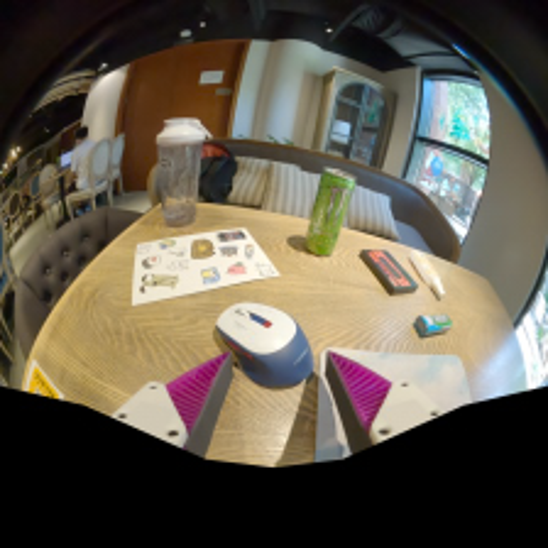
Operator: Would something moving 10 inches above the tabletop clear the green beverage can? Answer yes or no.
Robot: yes
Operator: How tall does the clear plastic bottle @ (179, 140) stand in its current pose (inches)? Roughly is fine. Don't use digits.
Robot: eight inches
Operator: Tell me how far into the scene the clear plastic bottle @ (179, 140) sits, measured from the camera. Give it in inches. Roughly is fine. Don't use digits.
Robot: eleven inches
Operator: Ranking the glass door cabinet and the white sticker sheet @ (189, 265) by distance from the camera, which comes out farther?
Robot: the glass door cabinet
